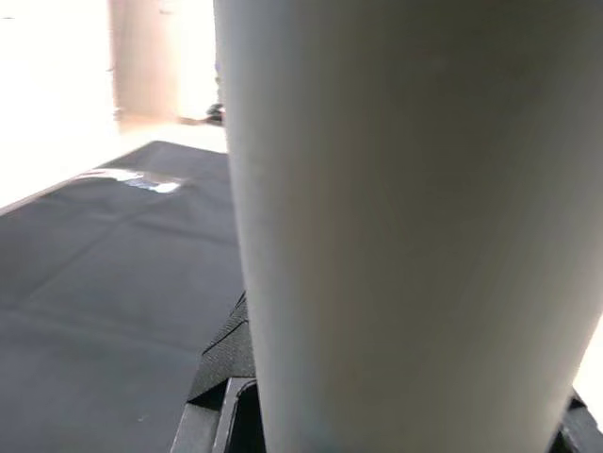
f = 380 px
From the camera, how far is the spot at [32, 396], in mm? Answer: 298mm.
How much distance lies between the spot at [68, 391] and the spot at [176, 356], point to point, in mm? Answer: 86mm.
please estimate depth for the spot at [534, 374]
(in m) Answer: 0.050m.
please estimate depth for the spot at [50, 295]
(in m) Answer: 0.393m.
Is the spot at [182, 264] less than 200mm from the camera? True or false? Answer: False.
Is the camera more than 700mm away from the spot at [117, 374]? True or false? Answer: False.
